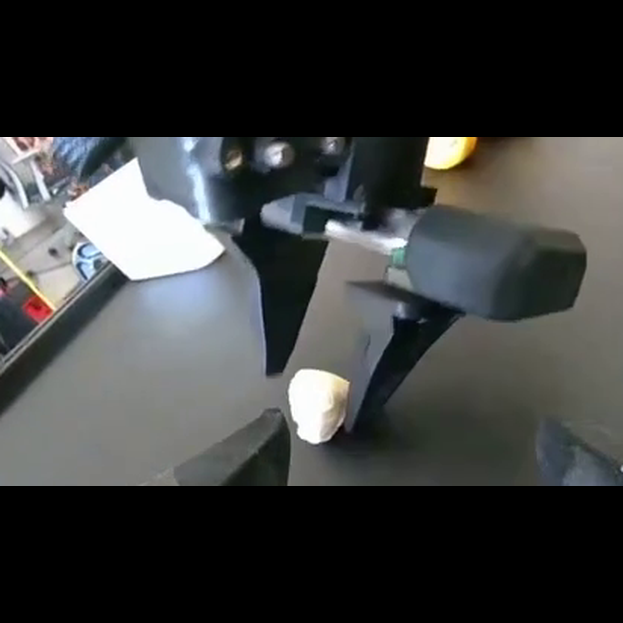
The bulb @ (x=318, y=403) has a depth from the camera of 20 centimetres.
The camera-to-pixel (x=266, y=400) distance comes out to 26 centimetres.
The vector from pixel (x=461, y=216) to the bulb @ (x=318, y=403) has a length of 10 centimetres.
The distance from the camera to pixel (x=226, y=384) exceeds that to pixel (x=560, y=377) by 11 centimetres.
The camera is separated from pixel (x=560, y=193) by 29 centimetres.
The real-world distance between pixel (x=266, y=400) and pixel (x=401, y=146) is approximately 15 centimetres.
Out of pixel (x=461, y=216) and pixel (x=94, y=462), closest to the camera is pixel (x=461, y=216).
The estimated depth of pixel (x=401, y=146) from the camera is 17 centimetres.
